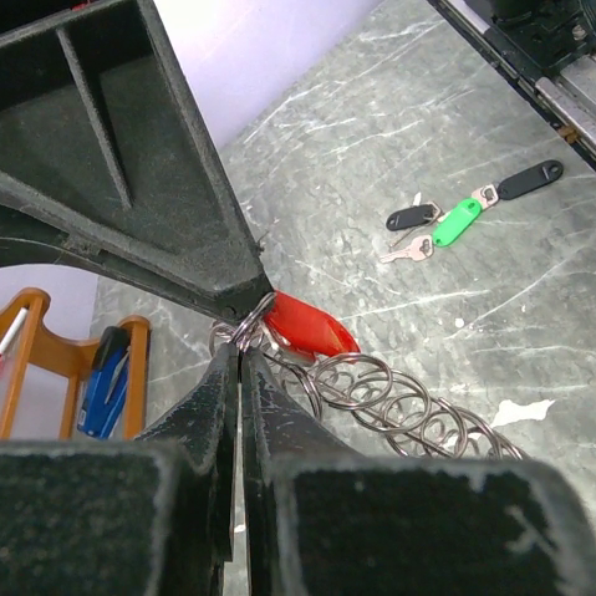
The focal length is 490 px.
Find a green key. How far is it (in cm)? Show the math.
Location: (468, 209)
Opposite edges: (435, 243), (478, 200)
Span in pixels = sqrt((478 - 435)^2 + (243 - 200)^2) = 61 px
Actual span: about 5.0 cm
Distance = focal length * actual span / span in pixels = 490 * 5.0 / 61 = 40.2 cm
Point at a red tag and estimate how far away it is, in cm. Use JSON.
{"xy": [311, 331], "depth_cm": 14.9}
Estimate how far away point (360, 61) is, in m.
0.646
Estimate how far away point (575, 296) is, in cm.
32.8
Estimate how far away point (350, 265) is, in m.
0.489
